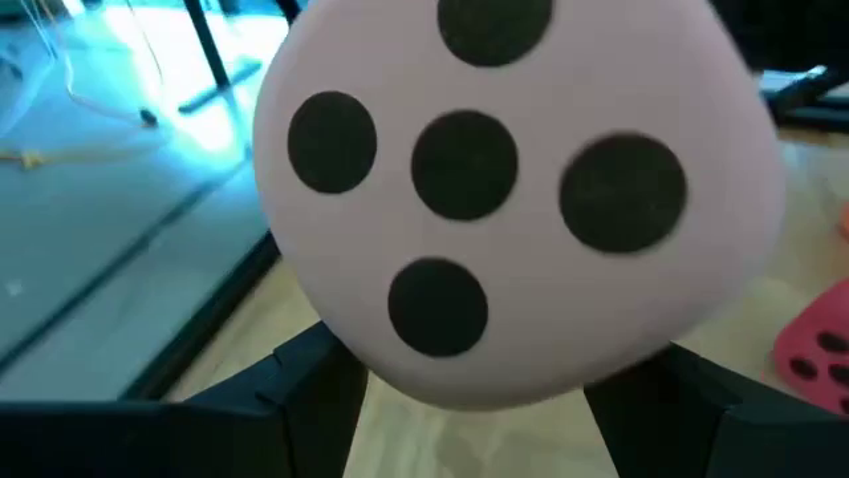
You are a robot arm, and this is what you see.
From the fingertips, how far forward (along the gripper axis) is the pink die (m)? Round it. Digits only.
0.16
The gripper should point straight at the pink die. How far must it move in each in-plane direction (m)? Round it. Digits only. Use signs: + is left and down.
[-0.26, +0.12]
